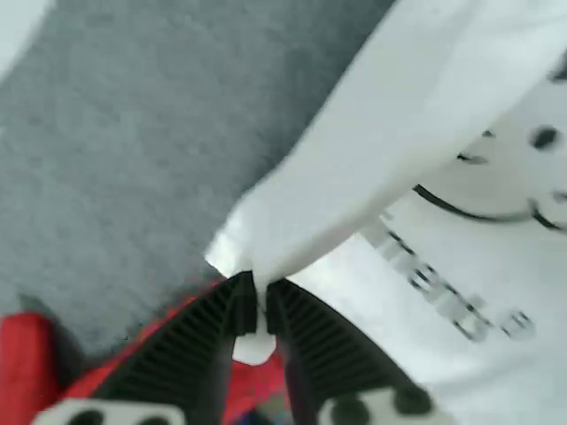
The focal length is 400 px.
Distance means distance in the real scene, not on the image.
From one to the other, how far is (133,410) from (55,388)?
223mm

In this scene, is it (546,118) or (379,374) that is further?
(546,118)

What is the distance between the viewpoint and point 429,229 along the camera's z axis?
0.186 metres

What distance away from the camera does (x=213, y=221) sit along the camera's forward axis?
0.242m

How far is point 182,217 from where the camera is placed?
0.250m

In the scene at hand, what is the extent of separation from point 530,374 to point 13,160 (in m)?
0.359

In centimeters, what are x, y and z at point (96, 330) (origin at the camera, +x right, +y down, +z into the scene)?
(-12.9, 8.1, 27.8)

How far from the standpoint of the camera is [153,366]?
0.088 meters

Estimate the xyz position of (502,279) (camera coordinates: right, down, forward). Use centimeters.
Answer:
(9.8, 2.9, 17.8)

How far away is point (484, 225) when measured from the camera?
0.586 feet

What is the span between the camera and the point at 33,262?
0.984ft

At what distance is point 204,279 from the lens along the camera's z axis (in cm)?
24.6

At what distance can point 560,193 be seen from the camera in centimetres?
17.5

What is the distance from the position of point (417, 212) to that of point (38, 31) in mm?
295

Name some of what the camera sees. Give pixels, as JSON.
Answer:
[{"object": "white shirt", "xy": [354, 196]}]

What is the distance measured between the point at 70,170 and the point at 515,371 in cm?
29.4

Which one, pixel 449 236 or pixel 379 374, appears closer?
pixel 379 374

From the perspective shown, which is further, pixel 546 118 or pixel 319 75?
pixel 319 75
